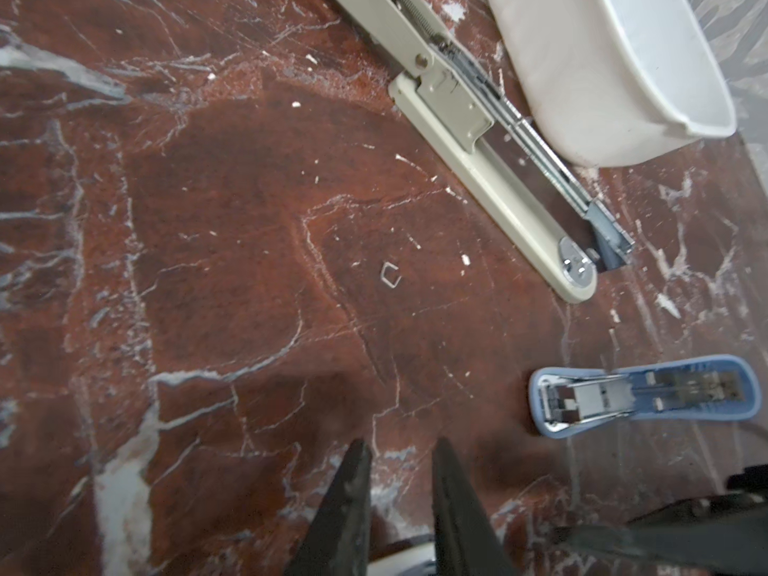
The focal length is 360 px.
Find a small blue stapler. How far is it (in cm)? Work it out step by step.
Position in the image: (647, 395)
Opposite edges: (530, 404), (759, 387)
Apparent size = √((759 − 530)² + (404 − 387)²) = 230 px
Real size ≈ 10.1 cm
Distance = focal length × real size ÷ apparent size = 360 × 10.1 ÷ 230 = 15.8 cm
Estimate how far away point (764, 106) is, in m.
0.57
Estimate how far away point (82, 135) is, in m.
0.10
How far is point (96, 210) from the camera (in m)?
0.10
